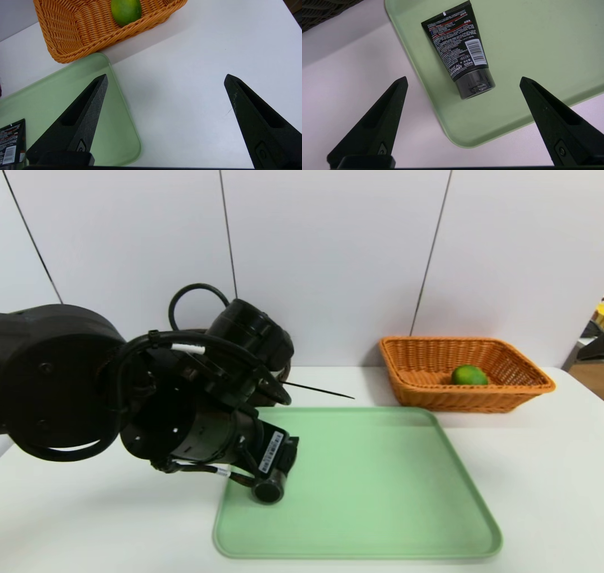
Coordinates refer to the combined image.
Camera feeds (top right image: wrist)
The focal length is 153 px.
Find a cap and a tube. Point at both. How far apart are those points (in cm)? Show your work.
Cap: at (475, 83), depth ≈ 18.2 cm
Tube: at (457, 44), depth ≈ 19.5 cm
Gap across the image ≈ 5.4 cm
Depth gap = 19.5 − 18.2 = 1.3 cm
Total distance = √(gap across the image² + depth gap²) = √(5.4² + 1.3²) = 5.6 cm
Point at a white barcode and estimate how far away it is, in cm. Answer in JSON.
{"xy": [476, 52], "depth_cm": 18.8}
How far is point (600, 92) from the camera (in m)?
0.21
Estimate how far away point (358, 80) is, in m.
0.24
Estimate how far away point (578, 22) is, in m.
0.21
